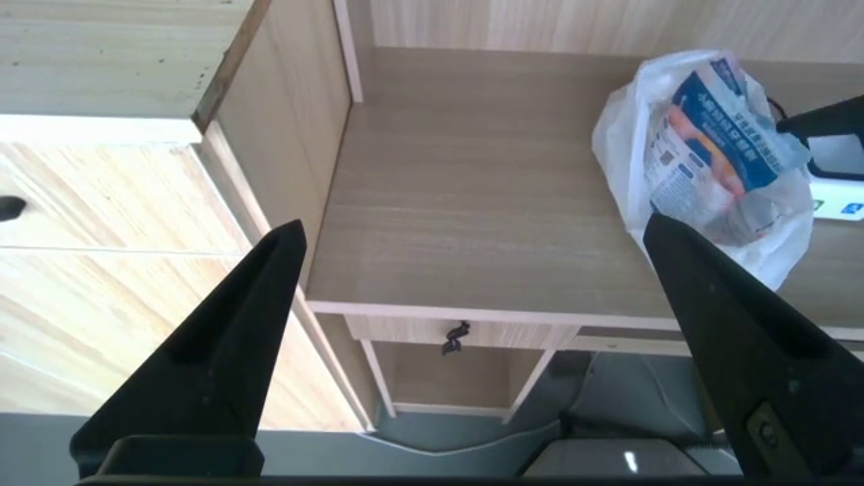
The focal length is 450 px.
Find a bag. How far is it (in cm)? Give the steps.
Location: (699, 164)
Opposite edges: (635, 77), (782, 281)
Size in the image = √((782 − 635)² + (281 − 77)²) = 251 px
Physical size ≈ 25.8 cm
Distance from the camera = focal length × physical size ÷ size in the image = 450 × 25.8 ÷ 251 = 46.3 cm
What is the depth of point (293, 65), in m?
0.404
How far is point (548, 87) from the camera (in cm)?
66.4
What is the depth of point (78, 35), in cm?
29.9
